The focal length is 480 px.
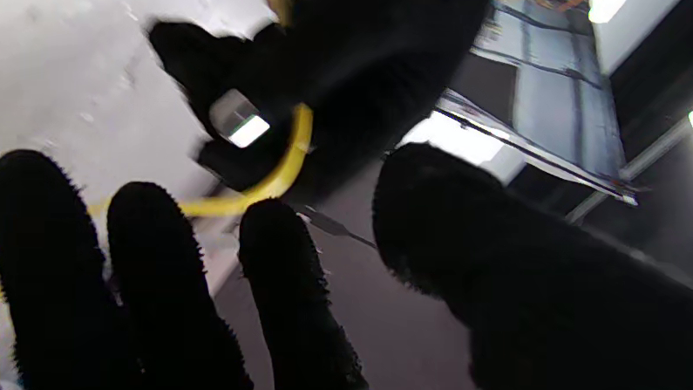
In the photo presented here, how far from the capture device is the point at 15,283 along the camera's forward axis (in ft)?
0.234

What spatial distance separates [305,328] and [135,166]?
15.09 inches

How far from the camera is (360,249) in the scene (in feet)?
3.029

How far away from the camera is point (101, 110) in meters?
0.327

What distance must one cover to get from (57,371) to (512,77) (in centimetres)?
219.7

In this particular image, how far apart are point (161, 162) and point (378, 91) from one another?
38.5 cm

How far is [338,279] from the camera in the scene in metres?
0.852

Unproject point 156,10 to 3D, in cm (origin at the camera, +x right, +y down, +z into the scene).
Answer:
(-14.2, -13.8, 34.5)

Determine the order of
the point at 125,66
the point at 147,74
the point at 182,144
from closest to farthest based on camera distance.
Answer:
the point at 125,66, the point at 147,74, the point at 182,144

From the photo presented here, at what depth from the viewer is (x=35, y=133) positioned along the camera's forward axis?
0.854ft

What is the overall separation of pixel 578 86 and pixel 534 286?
2357mm

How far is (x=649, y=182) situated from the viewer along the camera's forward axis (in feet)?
14.373

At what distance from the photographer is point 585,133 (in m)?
1.962

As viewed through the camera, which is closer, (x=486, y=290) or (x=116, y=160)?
(x=486, y=290)

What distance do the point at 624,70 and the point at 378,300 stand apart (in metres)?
4.503

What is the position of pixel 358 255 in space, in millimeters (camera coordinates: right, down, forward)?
(19, 114, 910)

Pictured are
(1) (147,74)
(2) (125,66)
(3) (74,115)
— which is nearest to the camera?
(3) (74,115)

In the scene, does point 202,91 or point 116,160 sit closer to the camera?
point 202,91

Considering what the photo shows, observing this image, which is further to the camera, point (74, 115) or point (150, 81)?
point (150, 81)

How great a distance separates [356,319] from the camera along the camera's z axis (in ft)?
2.635

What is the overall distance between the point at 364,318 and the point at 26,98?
0.663 meters

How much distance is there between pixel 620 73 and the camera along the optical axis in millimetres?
4585

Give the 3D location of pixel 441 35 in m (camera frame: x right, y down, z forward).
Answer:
(0.031, -0.054, 0.176)
